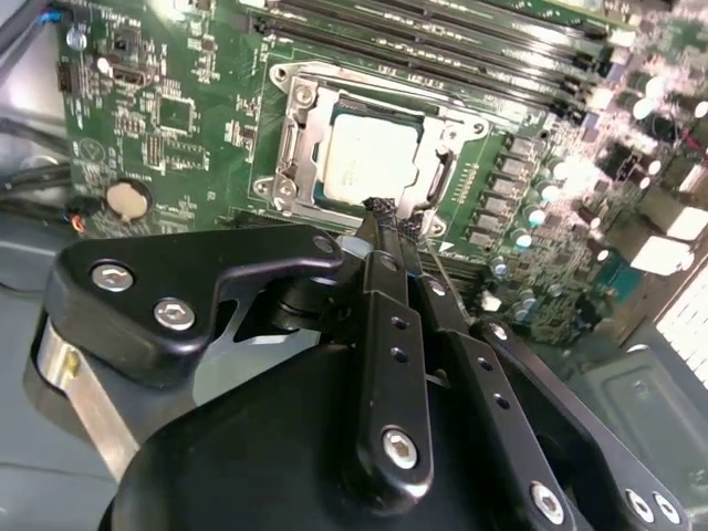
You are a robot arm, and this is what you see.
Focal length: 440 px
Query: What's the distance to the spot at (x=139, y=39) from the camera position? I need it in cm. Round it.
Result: approximately 19 cm
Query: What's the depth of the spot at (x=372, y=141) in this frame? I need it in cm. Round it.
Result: approximately 20 cm
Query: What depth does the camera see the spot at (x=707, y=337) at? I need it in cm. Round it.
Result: approximately 19 cm
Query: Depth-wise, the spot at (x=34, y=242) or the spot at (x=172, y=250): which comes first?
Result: the spot at (x=172, y=250)
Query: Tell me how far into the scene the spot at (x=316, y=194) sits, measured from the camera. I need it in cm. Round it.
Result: approximately 22 cm
